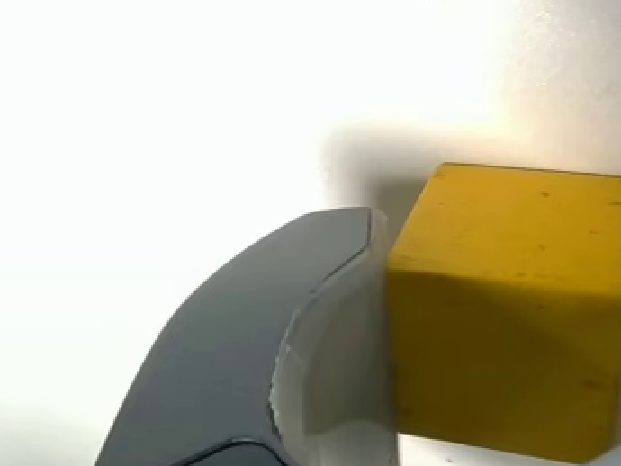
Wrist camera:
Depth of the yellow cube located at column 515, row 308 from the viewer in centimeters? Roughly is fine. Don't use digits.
eleven centimetres

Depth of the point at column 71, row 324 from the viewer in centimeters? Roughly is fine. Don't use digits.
twenty-three centimetres

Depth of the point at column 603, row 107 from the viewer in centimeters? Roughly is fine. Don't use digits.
thirteen centimetres

